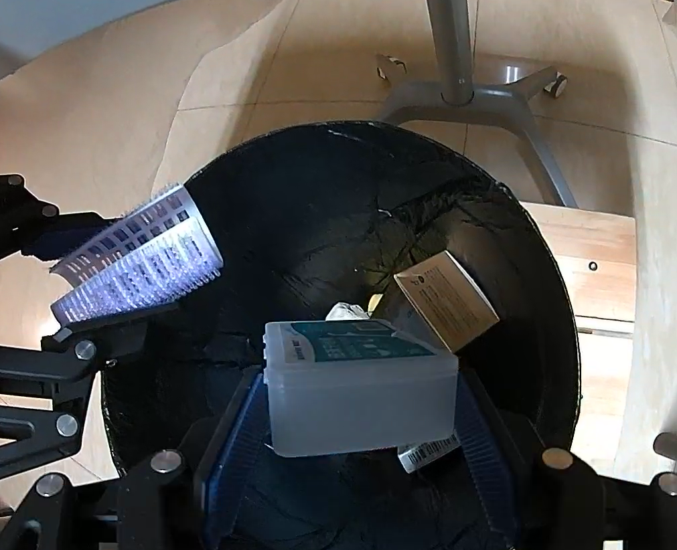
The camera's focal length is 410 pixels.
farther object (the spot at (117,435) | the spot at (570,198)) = The spot at (570,198).
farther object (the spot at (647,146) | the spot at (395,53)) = The spot at (395,53).
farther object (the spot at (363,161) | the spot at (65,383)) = The spot at (363,161).
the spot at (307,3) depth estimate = 115 cm.
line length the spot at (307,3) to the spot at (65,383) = 140 cm.
